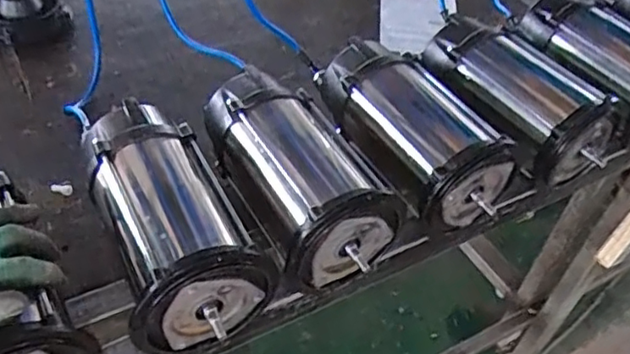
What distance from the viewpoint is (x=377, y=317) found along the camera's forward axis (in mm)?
1605

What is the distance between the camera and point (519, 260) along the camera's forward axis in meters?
1.76

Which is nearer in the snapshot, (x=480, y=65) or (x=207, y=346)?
(x=207, y=346)

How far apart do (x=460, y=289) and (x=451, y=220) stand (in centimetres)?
97.8

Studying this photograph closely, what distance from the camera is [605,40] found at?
3.025 ft

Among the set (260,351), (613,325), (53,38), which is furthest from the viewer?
(613,325)

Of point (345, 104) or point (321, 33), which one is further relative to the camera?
point (321, 33)

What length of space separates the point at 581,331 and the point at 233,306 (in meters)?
1.36

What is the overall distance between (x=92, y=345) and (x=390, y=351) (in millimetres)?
1151

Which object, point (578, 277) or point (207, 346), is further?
point (578, 277)

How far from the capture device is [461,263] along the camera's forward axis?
5.430 ft

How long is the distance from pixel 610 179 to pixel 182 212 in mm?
830

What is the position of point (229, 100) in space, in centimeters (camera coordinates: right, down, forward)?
(-9.7, -8.8, 69.2)

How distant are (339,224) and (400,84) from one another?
0.27m

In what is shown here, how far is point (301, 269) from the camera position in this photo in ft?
2.00

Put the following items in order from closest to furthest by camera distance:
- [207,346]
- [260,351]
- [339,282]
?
1. [207,346]
2. [339,282]
3. [260,351]

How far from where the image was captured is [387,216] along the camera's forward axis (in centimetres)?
62.5

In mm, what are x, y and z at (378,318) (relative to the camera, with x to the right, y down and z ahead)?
(167, 368, 1604)

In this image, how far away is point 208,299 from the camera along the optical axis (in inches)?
21.89

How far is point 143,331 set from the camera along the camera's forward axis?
543mm

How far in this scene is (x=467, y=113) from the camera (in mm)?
866

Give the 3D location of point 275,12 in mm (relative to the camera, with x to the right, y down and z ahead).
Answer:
(-70, -294, 1079)

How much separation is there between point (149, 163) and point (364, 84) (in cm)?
28.3
